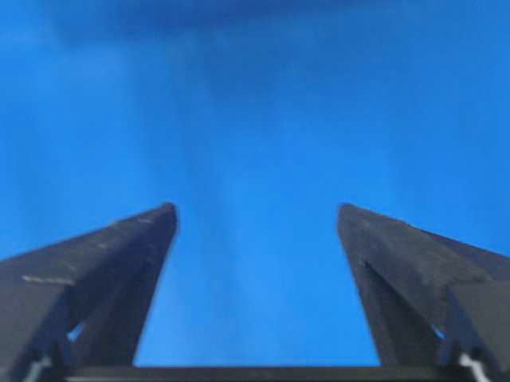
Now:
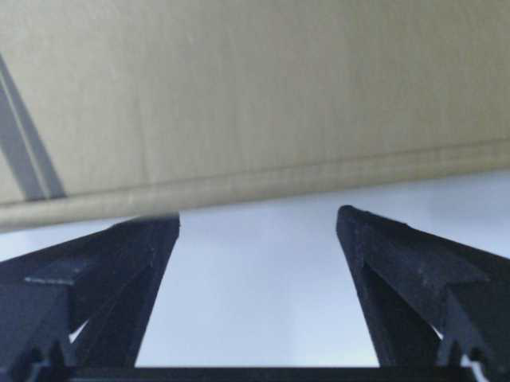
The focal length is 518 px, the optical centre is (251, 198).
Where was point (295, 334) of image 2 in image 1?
out of view
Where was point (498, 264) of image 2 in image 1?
on the gripper
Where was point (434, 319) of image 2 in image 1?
on the gripper
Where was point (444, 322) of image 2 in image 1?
on the gripper
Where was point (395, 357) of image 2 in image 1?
on the gripper
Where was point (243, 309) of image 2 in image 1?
out of view
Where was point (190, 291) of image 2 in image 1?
out of view
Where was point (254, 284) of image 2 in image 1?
out of view
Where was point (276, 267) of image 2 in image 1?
out of view
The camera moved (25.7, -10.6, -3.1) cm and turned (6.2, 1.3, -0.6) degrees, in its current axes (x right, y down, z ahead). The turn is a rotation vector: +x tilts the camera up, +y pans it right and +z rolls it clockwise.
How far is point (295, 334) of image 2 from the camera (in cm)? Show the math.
Same point in image 1: out of view, so can't triangulate
Depth by eye ≈ 27.3 cm
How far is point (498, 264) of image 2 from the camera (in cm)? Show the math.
Same point in image 1: it moves with the camera, so can't triangulate
Depth by eye ≈ 9.9 cm
